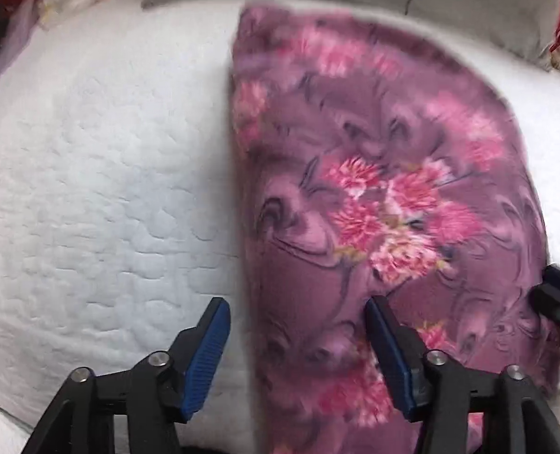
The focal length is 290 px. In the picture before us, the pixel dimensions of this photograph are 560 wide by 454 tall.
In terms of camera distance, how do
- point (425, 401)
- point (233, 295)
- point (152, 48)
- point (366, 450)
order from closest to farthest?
point (425, 401)
point (366, 450)
point (233, 295)
point (152, 48)

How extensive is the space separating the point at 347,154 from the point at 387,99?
4.8cm

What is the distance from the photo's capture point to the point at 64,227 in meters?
0.159

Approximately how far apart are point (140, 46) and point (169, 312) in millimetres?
258

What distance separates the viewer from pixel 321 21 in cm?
15.1

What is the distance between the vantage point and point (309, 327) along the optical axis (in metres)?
0.105

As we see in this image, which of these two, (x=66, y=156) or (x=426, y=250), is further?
(x=66, y=156)

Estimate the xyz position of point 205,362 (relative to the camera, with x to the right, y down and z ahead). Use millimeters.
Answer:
(-25, 45, 85)

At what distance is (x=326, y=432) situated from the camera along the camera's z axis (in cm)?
10.0

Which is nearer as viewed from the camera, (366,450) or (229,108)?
(366,450)

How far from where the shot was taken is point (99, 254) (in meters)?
0.151

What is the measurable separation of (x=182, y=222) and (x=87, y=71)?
22.9 centimetres

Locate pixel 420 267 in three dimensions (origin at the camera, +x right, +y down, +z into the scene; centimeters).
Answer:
(6.2, 1.8, 11.3)

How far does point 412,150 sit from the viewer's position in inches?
5.12

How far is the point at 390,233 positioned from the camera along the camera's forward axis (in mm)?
117

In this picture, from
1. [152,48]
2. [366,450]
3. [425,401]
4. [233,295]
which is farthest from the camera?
[152,48]

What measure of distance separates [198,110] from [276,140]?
9.7 cm

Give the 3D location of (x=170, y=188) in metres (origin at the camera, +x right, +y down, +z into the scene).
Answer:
(-0.068, -0.024, 0.165)

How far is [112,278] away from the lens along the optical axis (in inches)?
5.81

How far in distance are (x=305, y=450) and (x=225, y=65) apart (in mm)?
263

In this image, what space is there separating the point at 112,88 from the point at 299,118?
192mm

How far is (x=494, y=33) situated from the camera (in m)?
0.276
